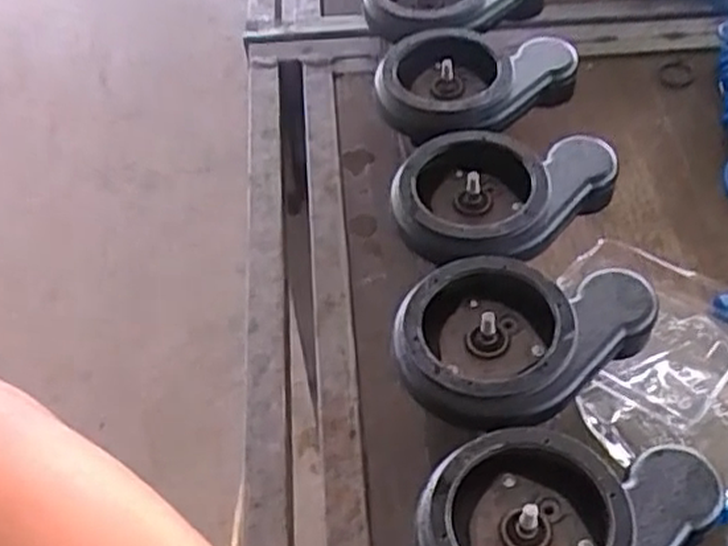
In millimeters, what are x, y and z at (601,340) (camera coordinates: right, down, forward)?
(152, 43, 494)

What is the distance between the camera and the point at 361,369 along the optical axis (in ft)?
2.34

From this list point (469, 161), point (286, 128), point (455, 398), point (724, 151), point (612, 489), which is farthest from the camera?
point (286, 128)

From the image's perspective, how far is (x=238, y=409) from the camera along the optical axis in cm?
163.2

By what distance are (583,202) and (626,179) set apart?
0.32 metres

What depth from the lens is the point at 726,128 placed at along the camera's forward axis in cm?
89.0

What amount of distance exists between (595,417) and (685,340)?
0.11 m

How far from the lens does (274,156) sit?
3.046 feet

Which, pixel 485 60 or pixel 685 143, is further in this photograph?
pixel 685 143

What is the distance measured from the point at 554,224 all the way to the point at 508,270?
0.07 meters

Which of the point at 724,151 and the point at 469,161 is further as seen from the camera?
the point at 724,151

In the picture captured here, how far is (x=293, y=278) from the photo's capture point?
1255mm

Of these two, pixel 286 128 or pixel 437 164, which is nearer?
pixel 437 164

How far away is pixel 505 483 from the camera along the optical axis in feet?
1.48

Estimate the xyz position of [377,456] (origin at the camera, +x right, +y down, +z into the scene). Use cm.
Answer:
(1.2, 15.2, 65.1)

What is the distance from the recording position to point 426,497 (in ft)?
1.41

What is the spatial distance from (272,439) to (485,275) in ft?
0.84

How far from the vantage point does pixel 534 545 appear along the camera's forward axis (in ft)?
1.39

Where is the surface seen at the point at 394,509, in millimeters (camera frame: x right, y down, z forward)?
(25, 188, 620)

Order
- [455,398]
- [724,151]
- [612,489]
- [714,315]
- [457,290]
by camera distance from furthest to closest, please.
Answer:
[724,151]
[714,315]
[457,290]
[455,398]
[612,489]

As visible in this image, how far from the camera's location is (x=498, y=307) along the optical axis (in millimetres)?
530

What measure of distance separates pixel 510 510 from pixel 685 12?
86.3cm

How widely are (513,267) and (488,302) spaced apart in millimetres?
29
